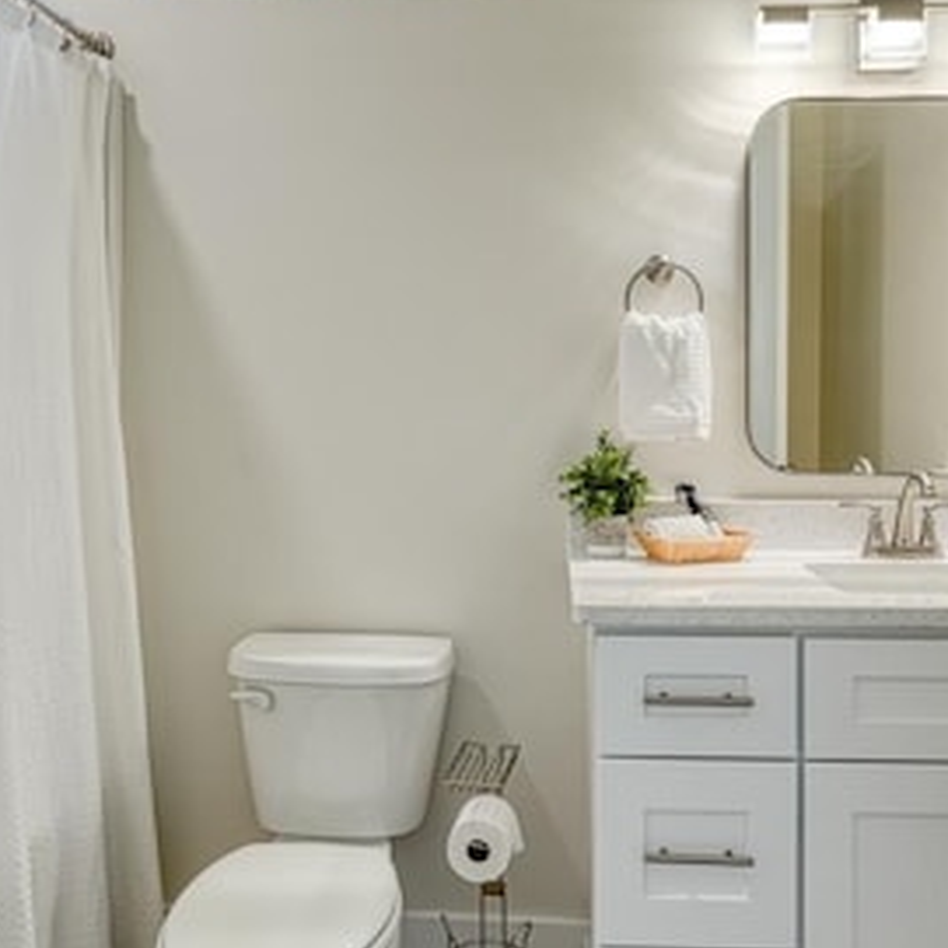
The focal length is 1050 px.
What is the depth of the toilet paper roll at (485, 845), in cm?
173.6
